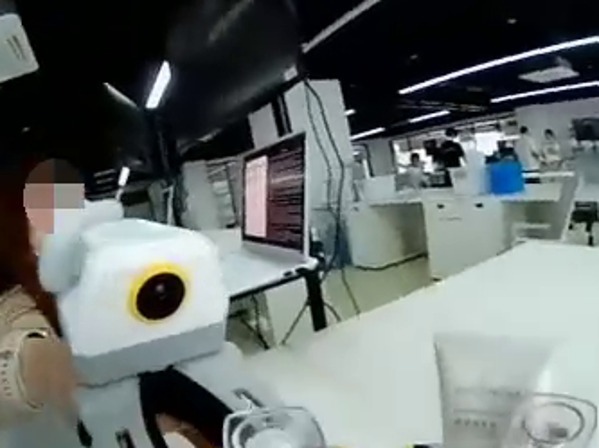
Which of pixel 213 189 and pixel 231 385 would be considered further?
pixel 213 189

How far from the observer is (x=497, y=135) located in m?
5.487

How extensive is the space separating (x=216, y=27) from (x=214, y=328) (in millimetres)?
686

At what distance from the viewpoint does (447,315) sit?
64.2 cm

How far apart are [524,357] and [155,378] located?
6.67 inches

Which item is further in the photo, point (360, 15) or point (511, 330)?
point (360, 15)

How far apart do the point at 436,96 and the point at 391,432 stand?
6.176m

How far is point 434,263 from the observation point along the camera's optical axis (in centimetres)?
307.7

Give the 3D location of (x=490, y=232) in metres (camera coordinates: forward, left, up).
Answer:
(2.531, -1.391, -0.022)

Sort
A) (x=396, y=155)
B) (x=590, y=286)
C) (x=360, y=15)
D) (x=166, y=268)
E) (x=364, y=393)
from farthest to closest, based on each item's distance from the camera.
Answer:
(x=396, y=155)
(x=360, y=15)
(x=590, y=286)
(x=364, y=393)
(x=166, y=268)

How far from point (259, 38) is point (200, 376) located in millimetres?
537

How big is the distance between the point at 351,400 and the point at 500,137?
6.152 m

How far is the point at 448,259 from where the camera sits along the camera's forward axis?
2.925 metres

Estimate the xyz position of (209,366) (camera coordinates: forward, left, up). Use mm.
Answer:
(172, 44, -69)

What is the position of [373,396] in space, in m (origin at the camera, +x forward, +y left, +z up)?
(0.432, -0.095, -0.212)

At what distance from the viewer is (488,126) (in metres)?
5.534

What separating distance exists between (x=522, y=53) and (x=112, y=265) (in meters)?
5.511

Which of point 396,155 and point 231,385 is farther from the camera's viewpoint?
point 396,155

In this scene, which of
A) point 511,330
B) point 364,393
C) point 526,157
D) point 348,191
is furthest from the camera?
point 526,157

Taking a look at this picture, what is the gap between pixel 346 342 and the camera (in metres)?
0.615

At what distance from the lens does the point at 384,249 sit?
3874 mm

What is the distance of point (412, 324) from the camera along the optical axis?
0.631 metres

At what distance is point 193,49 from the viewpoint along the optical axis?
79.8 cm
